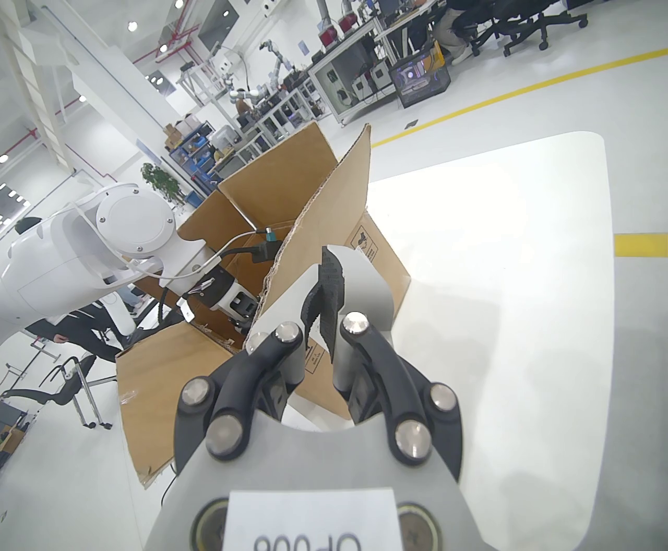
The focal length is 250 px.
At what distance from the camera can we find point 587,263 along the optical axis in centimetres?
28.3

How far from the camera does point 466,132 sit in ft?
6.211

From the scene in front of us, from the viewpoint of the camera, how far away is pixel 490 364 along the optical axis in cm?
28.9

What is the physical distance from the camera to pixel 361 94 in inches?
137.71

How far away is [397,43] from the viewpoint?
8.983ft

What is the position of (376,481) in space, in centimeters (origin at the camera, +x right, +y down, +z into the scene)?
(1.1, 4.4, 5.1)

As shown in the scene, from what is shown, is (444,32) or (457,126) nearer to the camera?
(457,126)

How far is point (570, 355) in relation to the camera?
0.811ft

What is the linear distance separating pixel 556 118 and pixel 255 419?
2.257 metres

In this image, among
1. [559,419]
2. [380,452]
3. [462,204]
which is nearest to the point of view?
[380,452]

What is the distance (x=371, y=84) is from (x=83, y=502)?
518.6cm

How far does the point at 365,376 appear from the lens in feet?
0.262

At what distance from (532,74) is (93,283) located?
3.080 meters

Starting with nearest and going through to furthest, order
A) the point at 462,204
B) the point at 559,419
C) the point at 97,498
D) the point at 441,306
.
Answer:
1. the point at 559,419
2. the point at 441,306
3. the point at 462,204
4. the point at 97,498

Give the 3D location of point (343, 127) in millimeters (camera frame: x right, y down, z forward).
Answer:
(331, -2333, 3930)

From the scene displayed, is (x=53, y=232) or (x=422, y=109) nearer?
(x=53, y=232)

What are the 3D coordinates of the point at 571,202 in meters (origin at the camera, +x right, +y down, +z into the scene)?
(0.363, -0.103, 0.335)

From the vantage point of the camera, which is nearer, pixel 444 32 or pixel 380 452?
pixel 380 452

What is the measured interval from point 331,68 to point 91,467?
5228 millimetres

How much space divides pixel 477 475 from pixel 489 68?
11.516 feet

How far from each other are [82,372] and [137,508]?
0.985m

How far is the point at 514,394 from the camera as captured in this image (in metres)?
0.258

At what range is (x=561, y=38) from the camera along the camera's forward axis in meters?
1.931
